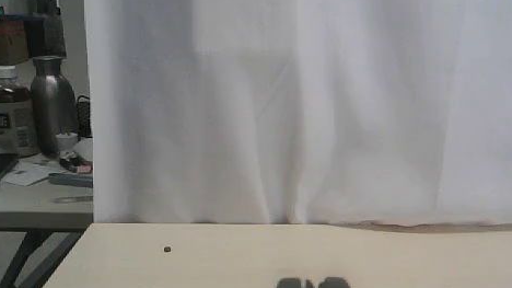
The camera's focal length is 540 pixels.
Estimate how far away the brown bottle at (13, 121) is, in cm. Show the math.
Physical size ~ 15.8 cm
Endpoints: (6, 66), (17, 153)
Apparent size = sqrt((17 - 6)**2 + (153 - 66)**2) = 88 px
Depth = focal length * physical size / apparent size = 540 * 15.8 / 88 = 97.0 cm
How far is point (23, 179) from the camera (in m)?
0.885
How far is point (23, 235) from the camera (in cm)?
108.6
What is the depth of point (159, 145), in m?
0.667
